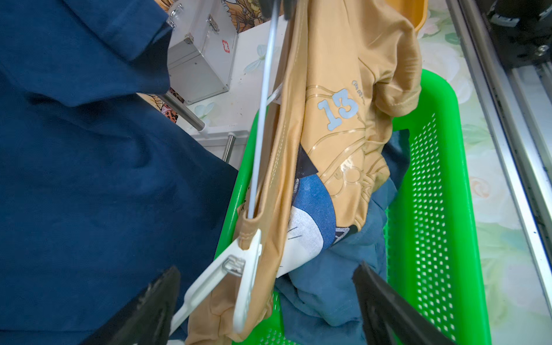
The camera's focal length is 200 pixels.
Please tell me the depth of the white clothespin at (x=238, y=271) as seen from the camera.
Answer: 128 millimetres
Is the surface at (x=245, y=240) located more distant from the camera compared to the surface at (x=385, y=241)? Return a boolean.
Answer: false
what's the real distance the white clothespin at (x=238, y=271) to the surface at (x=138, y=309)
Answer: 69 millimetres
Tell me if the surface at (x=232, y=267) is nearer to the camera than 100 millimetres. Return a boolean.
Answer: false
what's the real distance the surface at (x=315, y=237) to the surface at (x=459, y=174)
Answer: 149 millimetres
